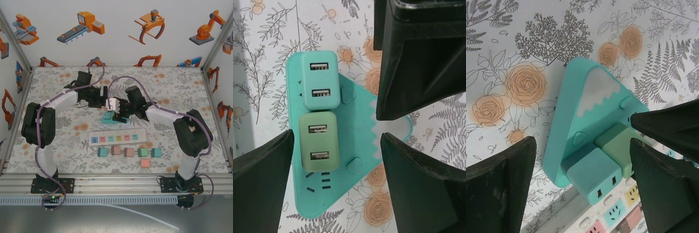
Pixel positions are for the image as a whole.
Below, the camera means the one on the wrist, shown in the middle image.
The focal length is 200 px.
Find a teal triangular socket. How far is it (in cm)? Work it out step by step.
Position in the image: (356, 116)
Edges: (286, 89), (364, 176)
Apparent size = √((364 − 286)² + (176 − 89)²) = 117 px
Actual size ≈ 10.7 cm
Distance from the camera = focal length × actual size / apparent size = 200 × 10.7 / 117 = 18.3 cm
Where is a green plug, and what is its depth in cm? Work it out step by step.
Position in the image: (319, 142)
Edges: (316, 112), (321, 171)
Apparent size = √((321 − 316)² + (171 − 112)²) = 59 px
Actual size ≈ 4.0 cm
Distance from the camera = focal length × actual size / apparent size = 200 × 4.0 / 59 = 13.6 cm
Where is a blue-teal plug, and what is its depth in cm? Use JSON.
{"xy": [319, 80], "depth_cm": 13.4}
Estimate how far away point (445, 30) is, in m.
0.060
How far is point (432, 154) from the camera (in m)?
0.264
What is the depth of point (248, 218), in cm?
7.7
